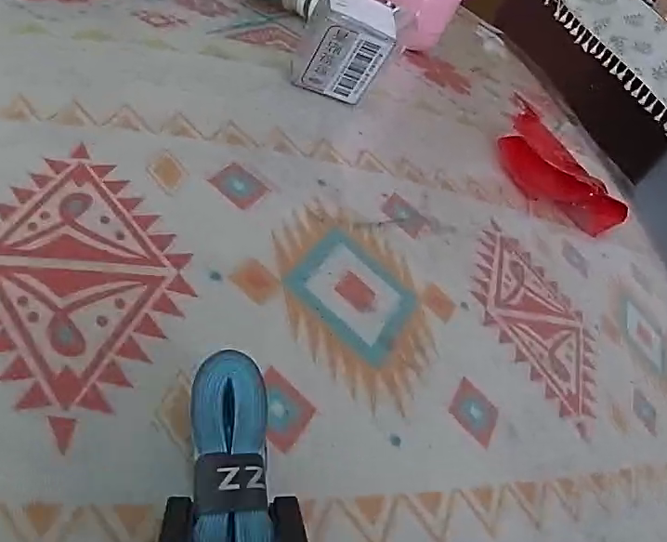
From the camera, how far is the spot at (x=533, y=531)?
~17 cm

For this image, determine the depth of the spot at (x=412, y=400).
~18 cm

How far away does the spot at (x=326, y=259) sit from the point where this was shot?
~20 cm

